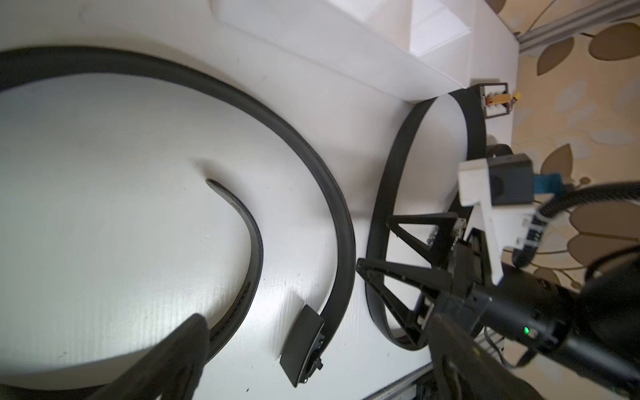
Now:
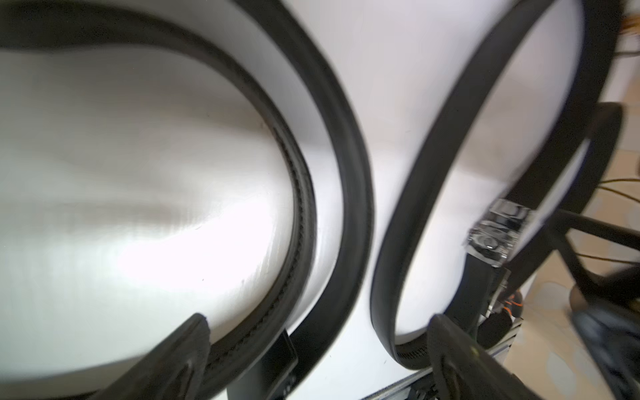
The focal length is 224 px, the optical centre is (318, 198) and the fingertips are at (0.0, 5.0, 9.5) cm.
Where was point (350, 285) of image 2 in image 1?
[349, 280]
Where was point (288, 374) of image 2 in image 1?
[319, 333]
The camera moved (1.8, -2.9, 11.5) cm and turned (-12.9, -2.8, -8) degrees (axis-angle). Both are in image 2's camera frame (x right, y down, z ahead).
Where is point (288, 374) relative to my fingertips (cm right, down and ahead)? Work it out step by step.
Same point in image 1: (319, 333)
Lens distortion: small
Corrected for the turn = (319, 333) rotated by (12.9, 2.8, 8) degrees = (316, 271)
Shift in y = 271 - 374 = -103 px
Pixels from centre = 271 - 198 = 73 px
Depth = (focal length * move down - pixels from centre * move ahead) / shift = (224 * (-2.9) - 73 * 11.5) / (-103) = (-649.6 - 839.5) / (-103) = -1489.1 / (-103) = 14.5 cm
Right of the camera ≈ -2.0 cm
Down from the camera ≈ 10.7 cm
From the fingertips = (right, down, depth) - fingertips = (-2.0, 10.7, 14.5) - (0.0, 5.0, 9.5) = (-2.0, 5.7, 5.0) cm
Between the fingers? no
